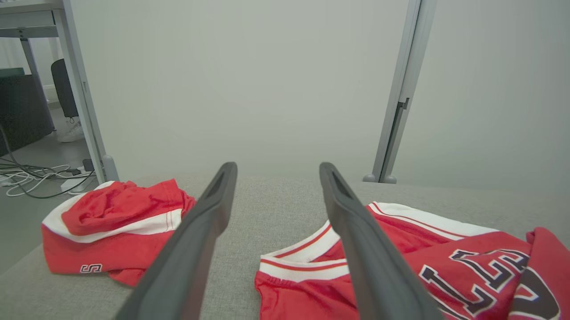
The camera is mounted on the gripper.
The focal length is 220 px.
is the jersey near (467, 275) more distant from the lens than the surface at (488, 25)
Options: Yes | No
No
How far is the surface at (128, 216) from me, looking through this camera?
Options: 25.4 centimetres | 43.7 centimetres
25.4 centimetres
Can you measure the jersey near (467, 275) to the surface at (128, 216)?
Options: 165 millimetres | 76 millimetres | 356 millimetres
356 millimetres
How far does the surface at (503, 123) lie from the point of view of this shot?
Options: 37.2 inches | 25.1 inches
25.1 inches
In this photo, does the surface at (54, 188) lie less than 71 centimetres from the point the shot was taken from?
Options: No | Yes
No
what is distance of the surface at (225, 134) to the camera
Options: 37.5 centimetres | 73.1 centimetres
73.1 centimetres
